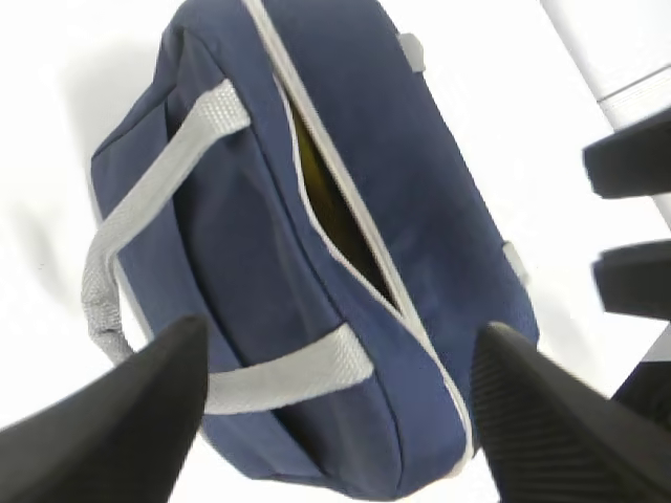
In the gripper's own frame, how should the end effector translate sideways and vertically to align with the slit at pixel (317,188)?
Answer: Left: 0.010 meters, up: 0.020 meters
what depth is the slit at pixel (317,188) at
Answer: 0.191 meters
